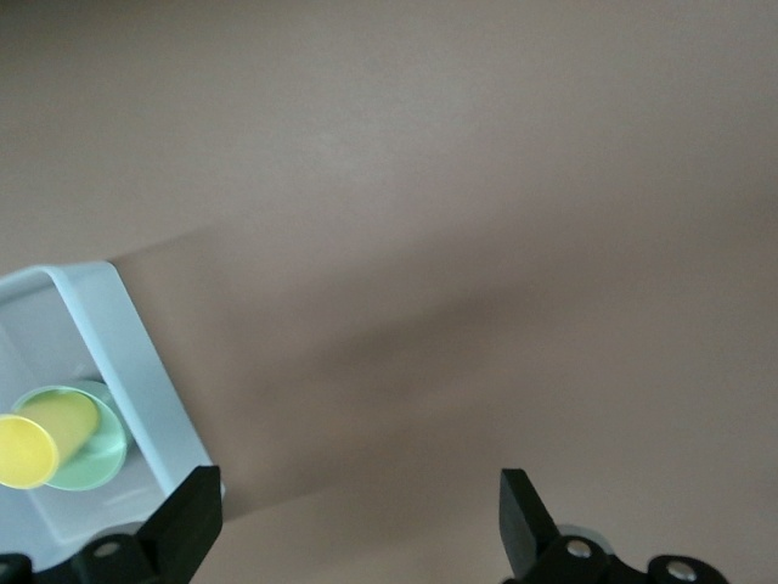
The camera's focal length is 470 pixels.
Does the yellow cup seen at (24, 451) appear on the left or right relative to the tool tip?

left

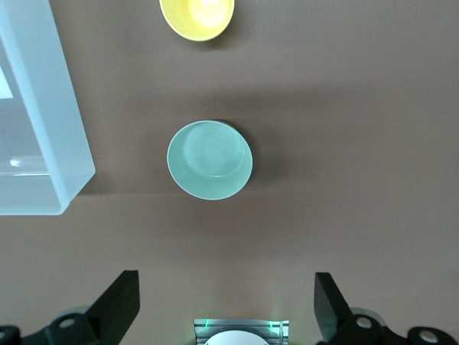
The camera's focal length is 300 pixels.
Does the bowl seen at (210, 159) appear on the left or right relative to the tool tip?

left

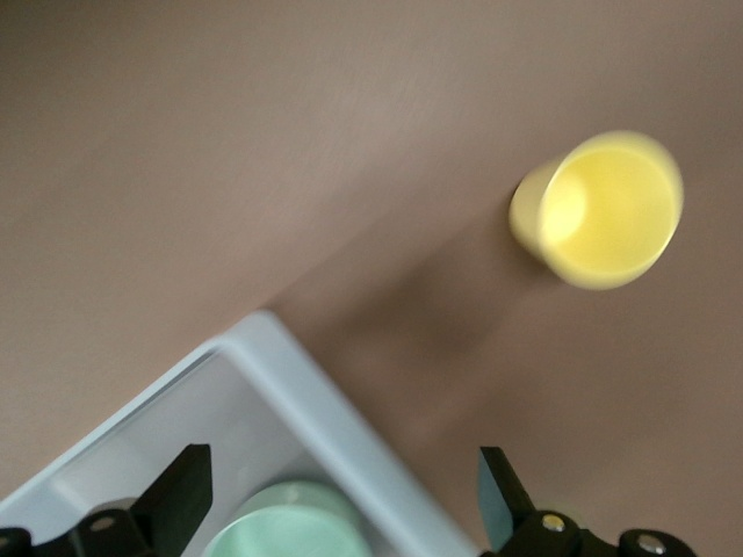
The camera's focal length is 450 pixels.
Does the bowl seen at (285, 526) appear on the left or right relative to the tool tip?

left

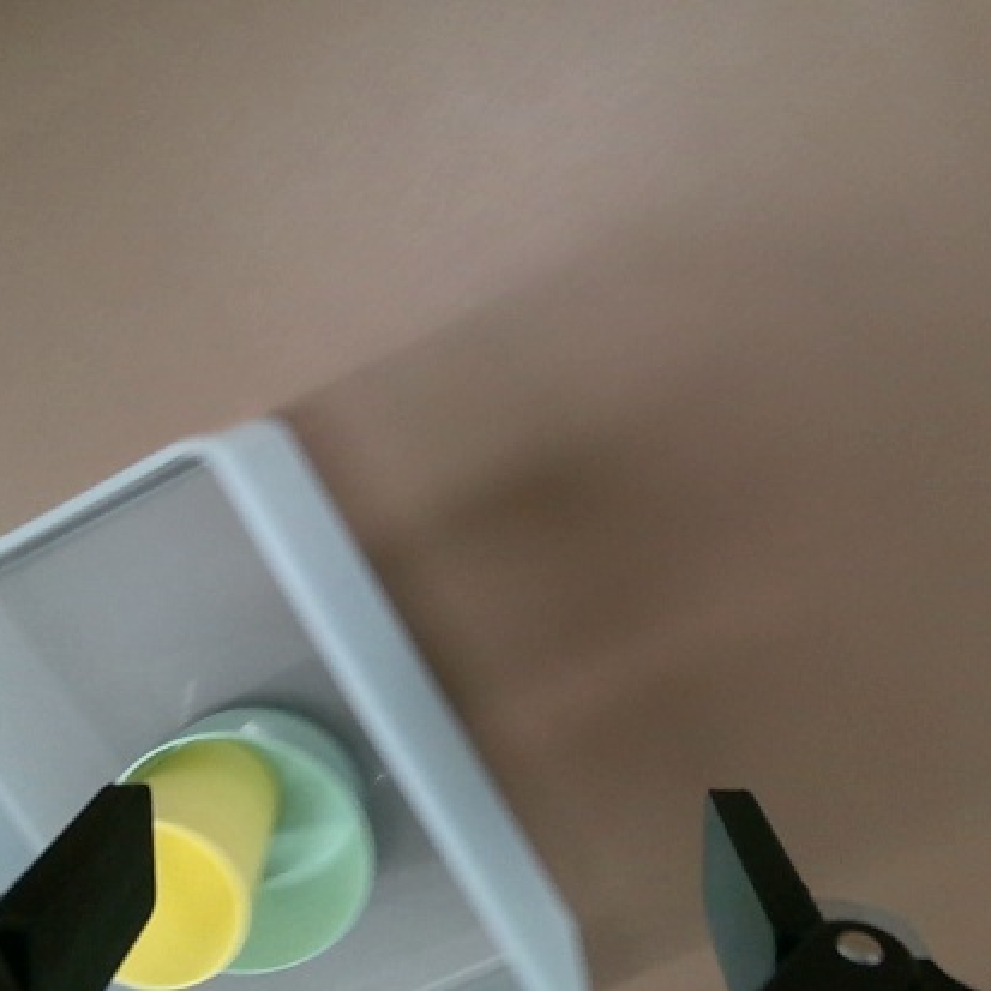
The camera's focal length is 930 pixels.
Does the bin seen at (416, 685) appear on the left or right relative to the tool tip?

left

